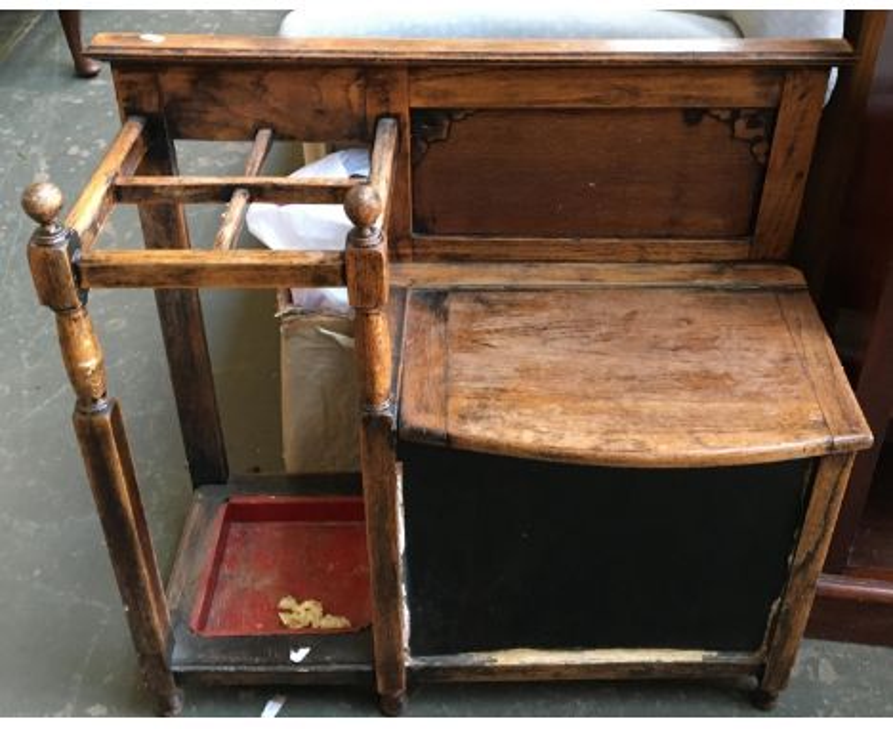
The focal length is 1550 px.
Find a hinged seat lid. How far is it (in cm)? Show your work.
Position in the image: (624, 374)
Endpoints: (403, 363), (846, 382)
Apparent size = √((846 − 403)² + (382 − 363)²) = 443 px
Real size ≈ 51.1 cm
Distance from the camera = focal length × real size ÷ apparent size = 1550 × 51.1 ÷ 443 = 178.8 cm
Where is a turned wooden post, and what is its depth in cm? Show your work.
Position in the image: (102, 443)
Endpoints: (37, 184), (170, 710)
Apparent size = √((170 − 37)² + (710 − 184)²) = 543 px
Real size ≈ 59.7 cm
Distance from the camera = focal length × real size ÷ apparent size = 1550 × 59.7 ÷ 543 = 170.4 cm
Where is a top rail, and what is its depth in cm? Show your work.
Position in the image: (472, 50)
Endpoints: (88, 50), (850, 50)
Apparent size = 850 − 88 = 762 px
Real size ≈ 88.3 cm
Distance from the camera = focal length × real size ÷ apparent size = 1550 × 88.3 ÷ 762 = 179.6 cm
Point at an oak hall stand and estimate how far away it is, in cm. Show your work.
Position in the image: (493, 350)
Endpoints: (23, 201), (848, 464)
Apparent size = √((848 − 23)² + (464 − 201)²) = 866 px
Real size ≈ 103.1 cm
Distance from the camera = focal length × real size ÷ apparent size = 1550 × 103.1 ÷ 866 = 184.5 cm
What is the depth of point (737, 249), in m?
1.955
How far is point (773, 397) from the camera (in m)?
1.750
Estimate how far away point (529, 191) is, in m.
1.931
